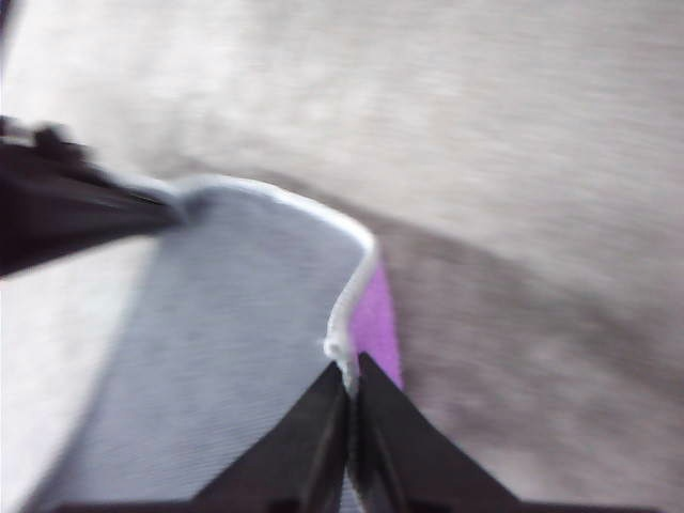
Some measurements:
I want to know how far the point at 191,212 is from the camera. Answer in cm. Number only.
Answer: 25.4
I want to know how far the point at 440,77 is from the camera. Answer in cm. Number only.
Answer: 17.0
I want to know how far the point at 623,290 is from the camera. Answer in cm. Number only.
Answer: 12.1
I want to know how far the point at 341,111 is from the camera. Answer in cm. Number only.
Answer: 20.0
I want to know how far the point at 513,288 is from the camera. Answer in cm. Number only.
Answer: 13.9
